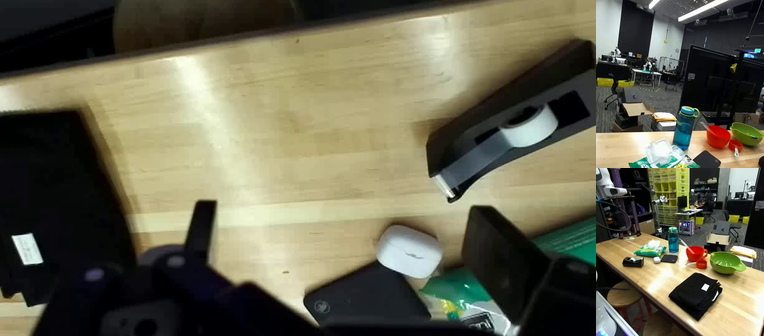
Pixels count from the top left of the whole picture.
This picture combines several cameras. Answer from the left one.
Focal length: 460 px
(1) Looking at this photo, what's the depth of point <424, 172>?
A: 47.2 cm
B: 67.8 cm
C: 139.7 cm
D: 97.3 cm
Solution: A
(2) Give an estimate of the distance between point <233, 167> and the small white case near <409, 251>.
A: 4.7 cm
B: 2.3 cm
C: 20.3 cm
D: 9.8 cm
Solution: C
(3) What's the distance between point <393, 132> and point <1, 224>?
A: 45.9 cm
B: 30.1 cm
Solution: A
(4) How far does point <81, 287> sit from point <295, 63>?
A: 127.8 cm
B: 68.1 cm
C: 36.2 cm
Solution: C
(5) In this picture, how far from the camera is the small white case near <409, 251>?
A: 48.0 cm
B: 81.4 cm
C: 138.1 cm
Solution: A
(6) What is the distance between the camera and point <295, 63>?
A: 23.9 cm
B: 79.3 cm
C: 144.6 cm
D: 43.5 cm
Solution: D
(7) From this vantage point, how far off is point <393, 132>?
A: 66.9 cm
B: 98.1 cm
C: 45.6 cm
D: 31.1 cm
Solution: C
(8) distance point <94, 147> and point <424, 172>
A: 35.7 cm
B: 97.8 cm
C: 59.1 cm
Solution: A
